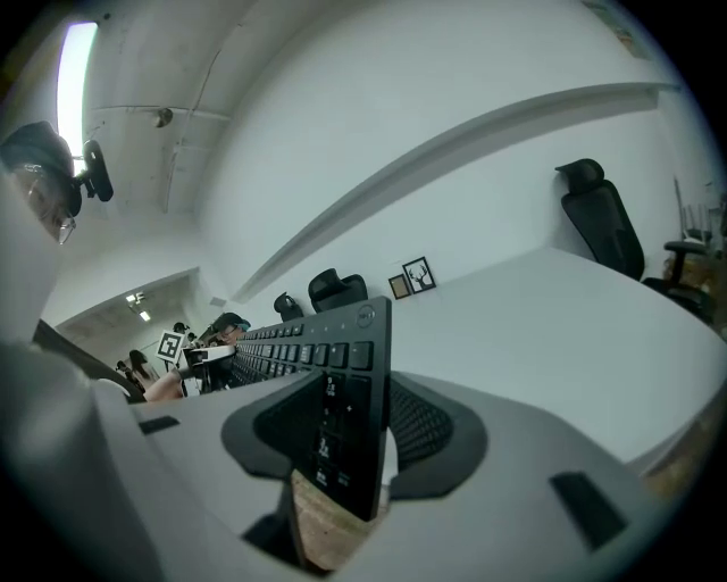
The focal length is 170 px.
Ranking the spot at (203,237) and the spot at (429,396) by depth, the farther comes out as the spot at (203,237).
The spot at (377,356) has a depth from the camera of 98 mm.
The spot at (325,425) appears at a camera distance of 98 mm.
